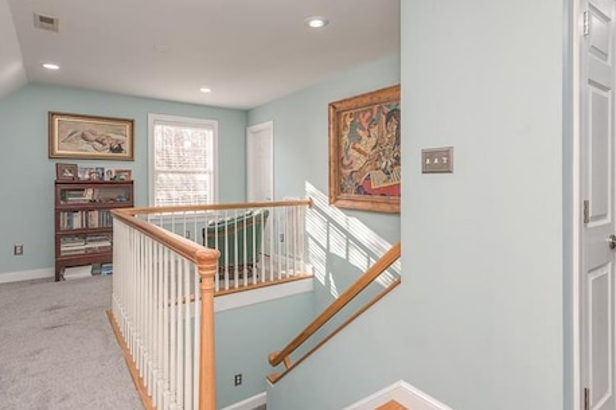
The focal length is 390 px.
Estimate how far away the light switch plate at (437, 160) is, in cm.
179.7
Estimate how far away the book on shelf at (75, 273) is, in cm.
468.8
